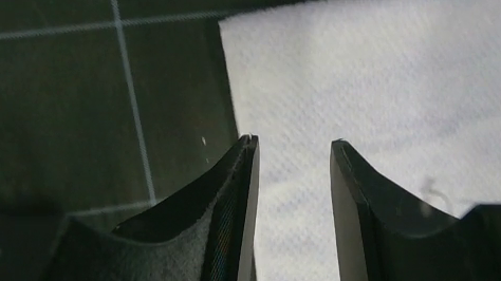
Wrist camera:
Input: What is the forward (approach-axis) distance from the jaw tips to the white towel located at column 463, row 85?
Output: Roughly 9.4 cm ahead of the tips.
